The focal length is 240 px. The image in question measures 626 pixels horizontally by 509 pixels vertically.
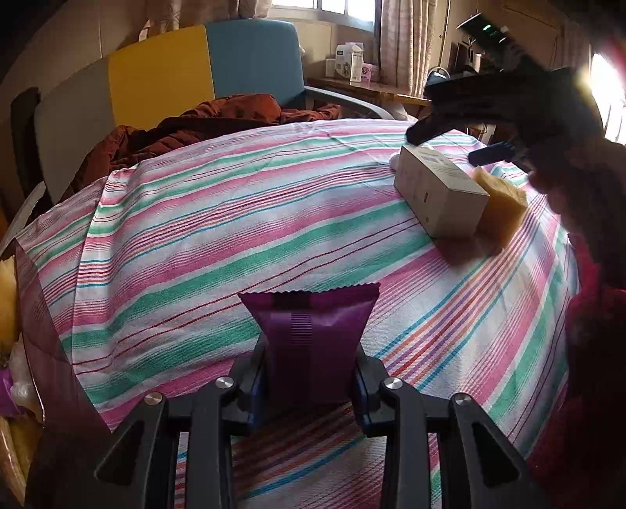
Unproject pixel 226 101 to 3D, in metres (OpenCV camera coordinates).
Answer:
(-0.197, -0.360, 0.454)

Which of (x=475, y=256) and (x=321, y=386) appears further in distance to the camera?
(x=475, y=256)

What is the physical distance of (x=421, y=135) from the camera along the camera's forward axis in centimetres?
16.3

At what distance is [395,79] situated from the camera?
116.9 cm

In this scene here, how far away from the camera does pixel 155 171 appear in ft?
0.874

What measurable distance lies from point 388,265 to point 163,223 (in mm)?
194

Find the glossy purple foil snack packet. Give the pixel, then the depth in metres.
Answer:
(308, 340), 0.082 metres

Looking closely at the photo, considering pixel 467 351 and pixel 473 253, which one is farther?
pixel 473 253

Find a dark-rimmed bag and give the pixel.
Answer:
[23, 313]

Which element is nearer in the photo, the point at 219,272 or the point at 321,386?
the point at 321,386

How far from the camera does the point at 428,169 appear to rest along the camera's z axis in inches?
7.49

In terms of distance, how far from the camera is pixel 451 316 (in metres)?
0.140

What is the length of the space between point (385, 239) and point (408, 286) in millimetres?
48

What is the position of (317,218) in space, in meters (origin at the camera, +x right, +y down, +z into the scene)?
(0.004, -0.031, 0.204)

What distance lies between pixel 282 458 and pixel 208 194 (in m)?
0.229

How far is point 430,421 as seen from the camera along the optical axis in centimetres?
5.8

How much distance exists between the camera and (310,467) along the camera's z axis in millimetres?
76

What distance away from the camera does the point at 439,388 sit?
10.5 cm

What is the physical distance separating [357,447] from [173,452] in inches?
3.14
